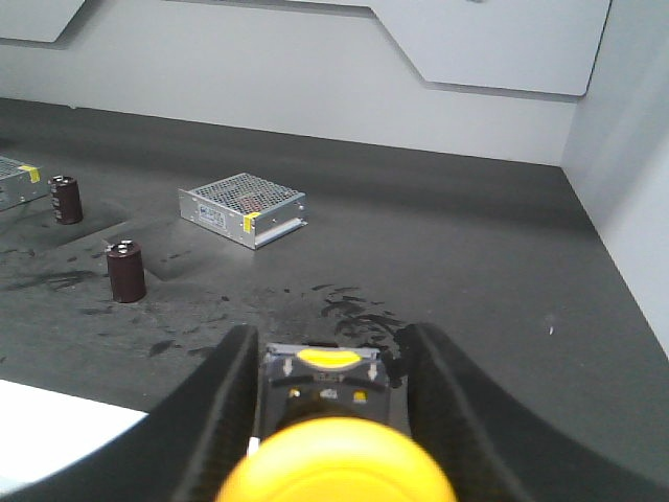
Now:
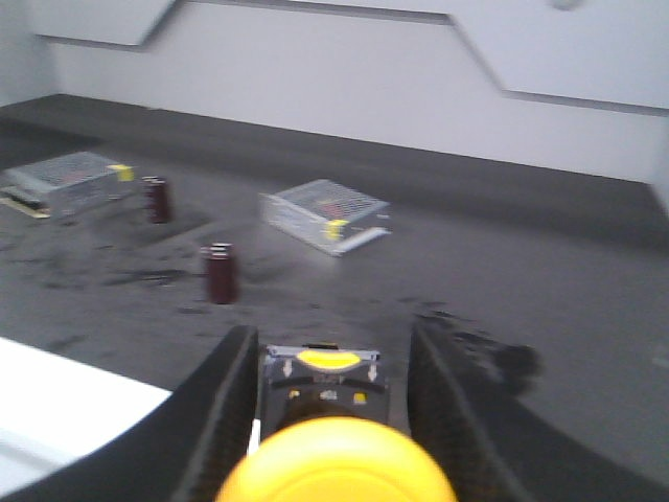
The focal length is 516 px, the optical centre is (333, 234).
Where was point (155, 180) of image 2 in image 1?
[61, 179]
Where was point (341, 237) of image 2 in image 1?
[258, 230]
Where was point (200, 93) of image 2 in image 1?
[121, 90]
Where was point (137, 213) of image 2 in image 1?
[47, 215]
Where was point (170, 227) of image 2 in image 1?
[81, 227]
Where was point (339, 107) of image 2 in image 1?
[264, 101]
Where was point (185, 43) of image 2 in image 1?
[102, 39]
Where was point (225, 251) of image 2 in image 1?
[125, 248]
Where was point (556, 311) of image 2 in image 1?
[462, 290]
